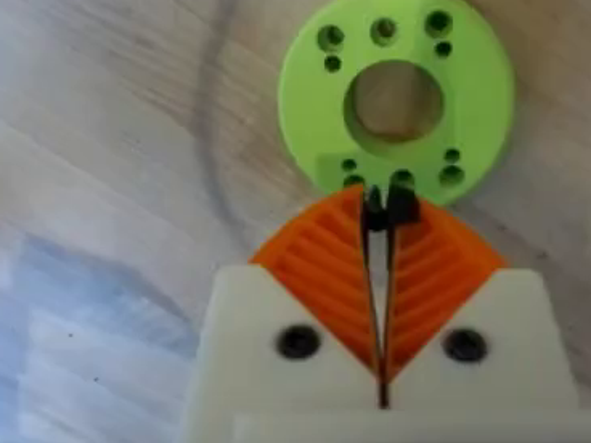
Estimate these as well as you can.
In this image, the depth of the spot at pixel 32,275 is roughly 30.7 cm.
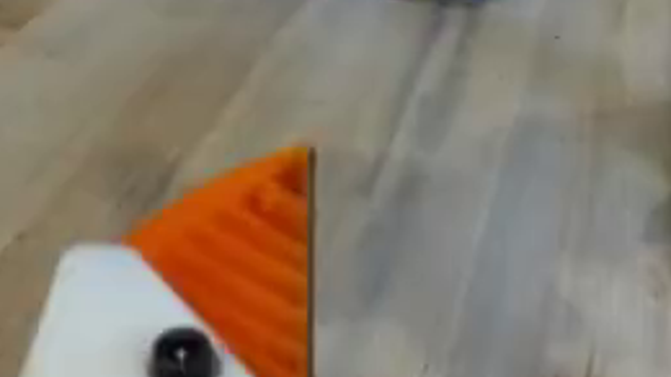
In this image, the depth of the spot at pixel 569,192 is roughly 46.8 cm.
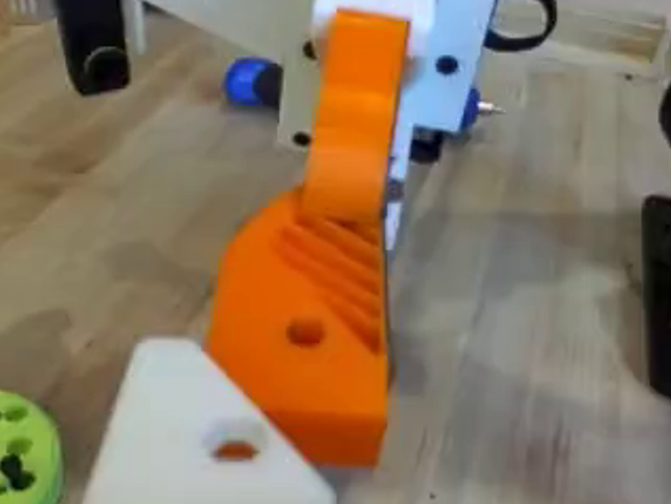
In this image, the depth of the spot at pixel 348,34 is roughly 19.8 cm.
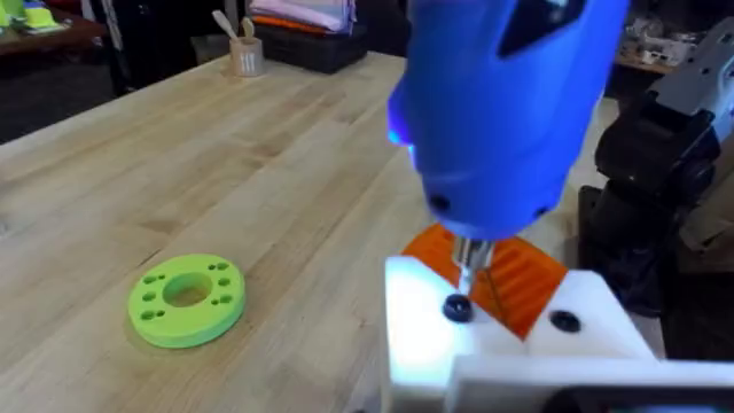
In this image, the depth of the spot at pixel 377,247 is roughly 42.7 cm.
